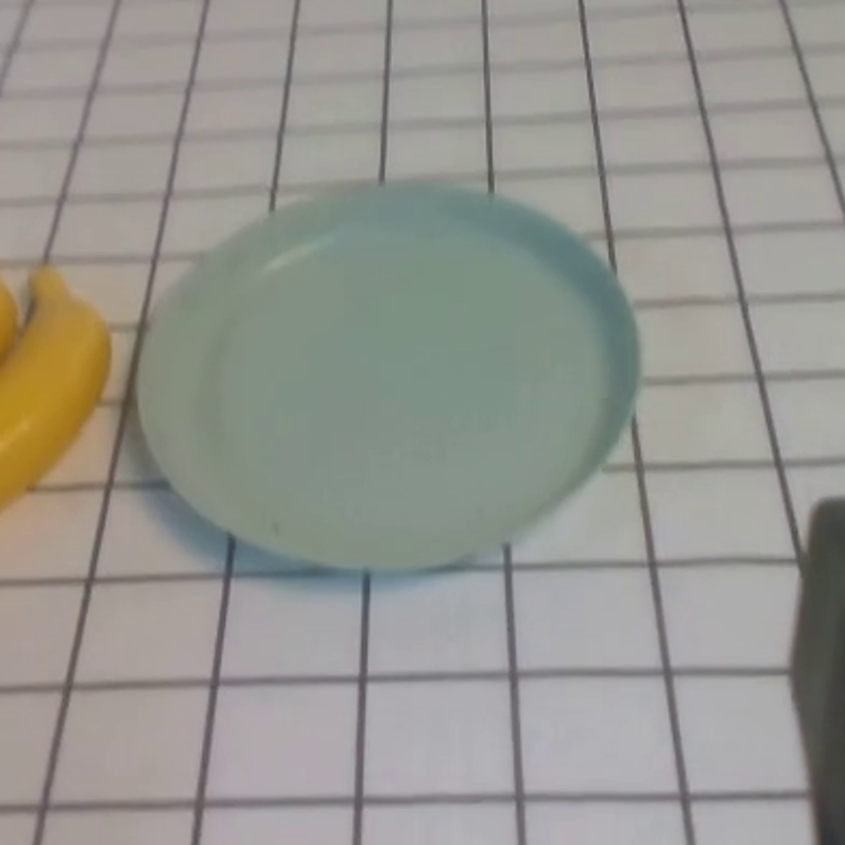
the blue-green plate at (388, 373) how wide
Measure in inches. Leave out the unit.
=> 7.4
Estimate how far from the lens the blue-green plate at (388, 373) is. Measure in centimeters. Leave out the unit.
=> 50.3
